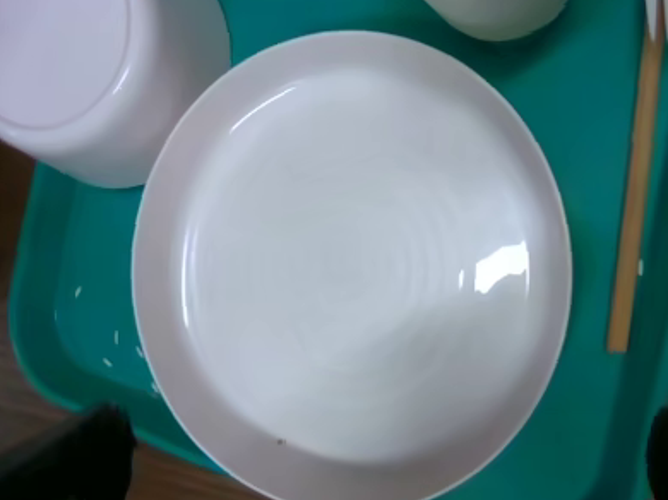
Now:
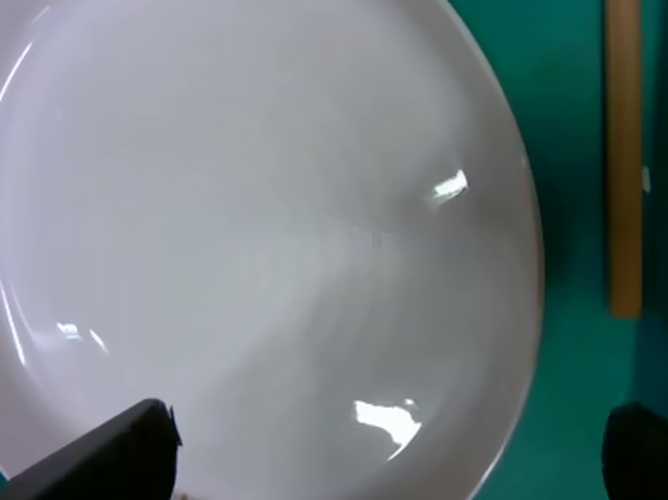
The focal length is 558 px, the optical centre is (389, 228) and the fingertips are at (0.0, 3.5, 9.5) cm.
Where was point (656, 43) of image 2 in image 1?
[656, 186]
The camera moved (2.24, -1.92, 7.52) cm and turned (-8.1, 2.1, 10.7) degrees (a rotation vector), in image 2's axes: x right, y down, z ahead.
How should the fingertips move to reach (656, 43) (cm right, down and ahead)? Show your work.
In image 1: (656, 186)
Lens distortion: small
Without the rotation = (656, 186) rotated by (8.1, -2.1, -10.7) degrees = (618, 59)
Parallax in x = 618 - 656 = -38 px
Pixels from centre = 618 - 389 = 229 px
Depth = (focal length · move right - pixels from centre · move ahead) / parallax = (558 · 2.24 - 229 · 7.52) / (-38) = (1249.92 - 1722.08) / (-38) = -472.16 / (-38) = 12.4 cm
Right of the camera = (x - centre x) · depth / focal length = (656 - 389) · 12.4 / 558 = 5.9 cm
Down from the camera = (y - centre y) · depth / focal length = (43 - 228) · 12.4 / 558 = -4.1 cm
From the fingertips = (right, down, depth) - fingertips = (5.9, -4.1, 12.4) - (0.0, 3.5, 9.5) = (5.9, -7.6, 2.9) cm
Is that point where the fingertips would close? no
